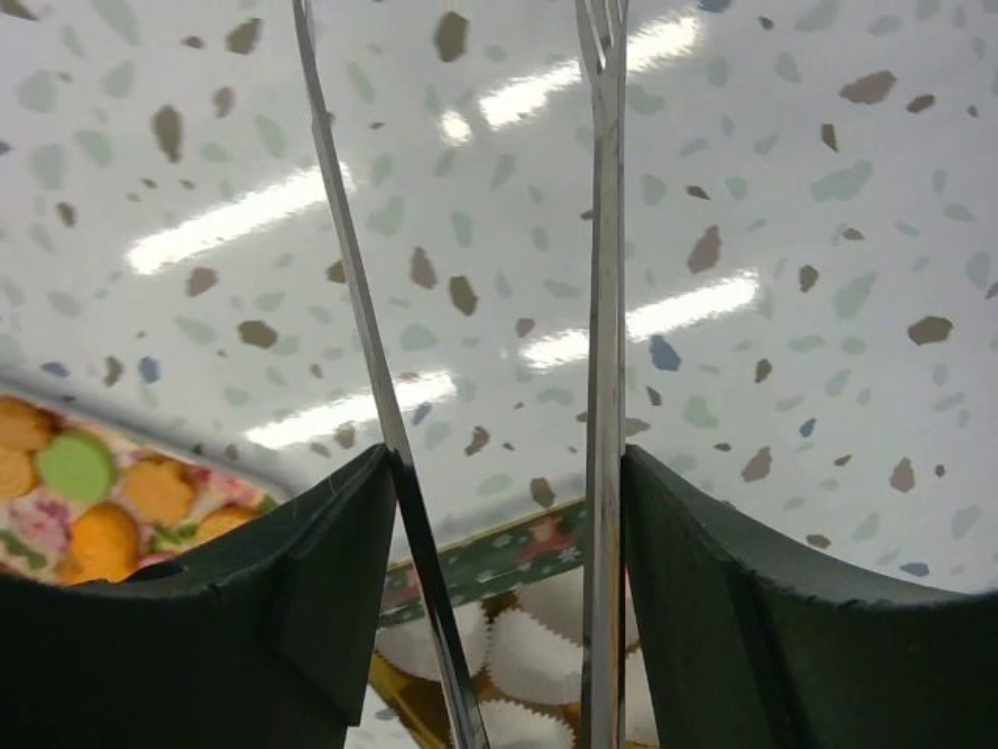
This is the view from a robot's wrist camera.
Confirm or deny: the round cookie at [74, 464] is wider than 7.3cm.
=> No.
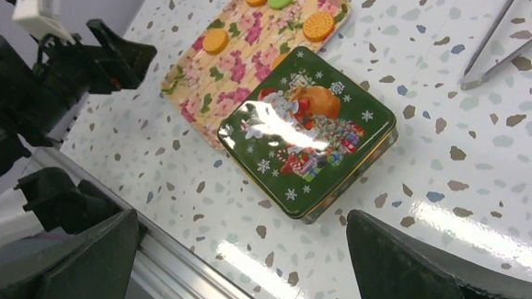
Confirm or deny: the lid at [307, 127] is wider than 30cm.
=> No.
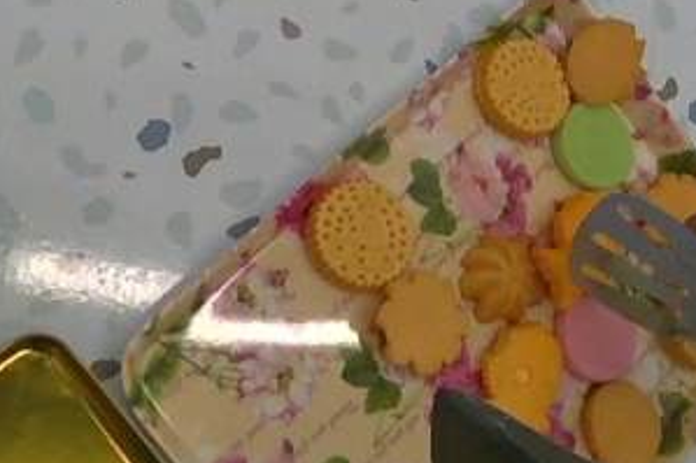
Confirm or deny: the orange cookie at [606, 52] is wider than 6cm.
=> No.
